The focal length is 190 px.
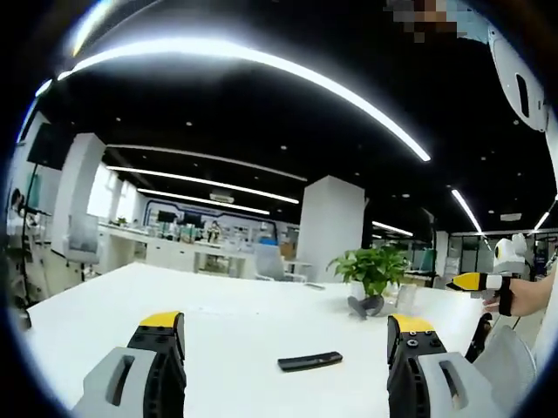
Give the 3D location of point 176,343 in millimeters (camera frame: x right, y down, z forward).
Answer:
(-55, 59, 64)

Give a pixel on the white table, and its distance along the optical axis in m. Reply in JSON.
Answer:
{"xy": [234, 313], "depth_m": 0.559}

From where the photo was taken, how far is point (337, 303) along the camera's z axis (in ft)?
2.768

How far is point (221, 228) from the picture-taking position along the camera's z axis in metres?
4.267

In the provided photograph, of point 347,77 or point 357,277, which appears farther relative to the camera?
point 347,77

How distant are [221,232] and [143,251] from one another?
6.853ft

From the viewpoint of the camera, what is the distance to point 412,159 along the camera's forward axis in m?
2.083

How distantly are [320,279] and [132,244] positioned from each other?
10.273 ft

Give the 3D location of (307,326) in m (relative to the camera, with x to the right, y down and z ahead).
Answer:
(0.061, 0.341, 0.539)

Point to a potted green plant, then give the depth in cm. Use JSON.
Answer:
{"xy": [373, 271], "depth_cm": 71.5}

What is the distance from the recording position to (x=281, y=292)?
0.969m

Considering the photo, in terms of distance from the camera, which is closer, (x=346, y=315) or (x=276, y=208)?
(x=346, y=315)

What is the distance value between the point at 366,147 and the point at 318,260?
1.873 metres

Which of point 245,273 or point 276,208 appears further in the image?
point 276,208

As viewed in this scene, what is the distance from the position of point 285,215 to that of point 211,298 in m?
3.977

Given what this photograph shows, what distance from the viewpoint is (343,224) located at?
301.3 centimetres

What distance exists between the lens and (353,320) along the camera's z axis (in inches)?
24.14

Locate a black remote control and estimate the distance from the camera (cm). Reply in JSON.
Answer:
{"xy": [309, 361], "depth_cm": 31.3}

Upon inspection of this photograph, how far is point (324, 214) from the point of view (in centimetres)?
299.1

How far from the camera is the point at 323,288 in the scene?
116.9 centimetres
